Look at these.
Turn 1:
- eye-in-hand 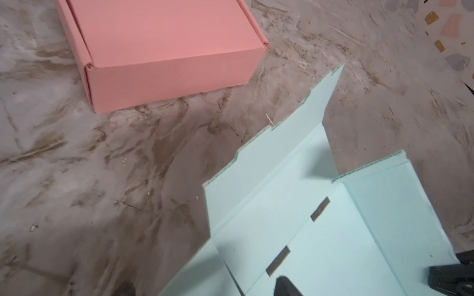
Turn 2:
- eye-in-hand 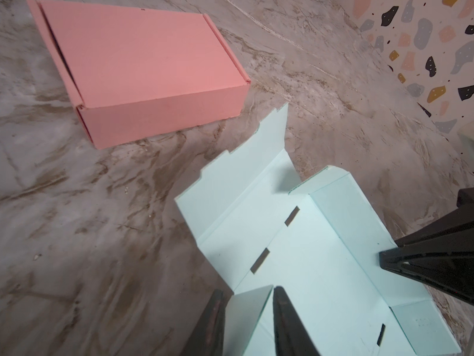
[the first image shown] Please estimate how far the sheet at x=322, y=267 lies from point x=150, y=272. My estimate is 4.4 inches.
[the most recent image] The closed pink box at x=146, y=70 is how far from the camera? That's 6.9 inches.
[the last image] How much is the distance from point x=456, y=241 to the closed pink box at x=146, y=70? Straight line: 10.7 inches.
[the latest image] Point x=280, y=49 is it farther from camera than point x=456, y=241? Yes
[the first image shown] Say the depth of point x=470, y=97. It's 19.4 inches away.
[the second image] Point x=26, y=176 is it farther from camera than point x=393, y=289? No
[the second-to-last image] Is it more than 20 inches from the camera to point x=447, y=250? No
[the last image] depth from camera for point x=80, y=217 That's 6.0 inches.
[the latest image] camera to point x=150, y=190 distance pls The camera is 6.9 inches from point x=150, y=190.
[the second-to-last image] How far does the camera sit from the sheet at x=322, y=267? Roughly 6.0 inches from the viewpoint.
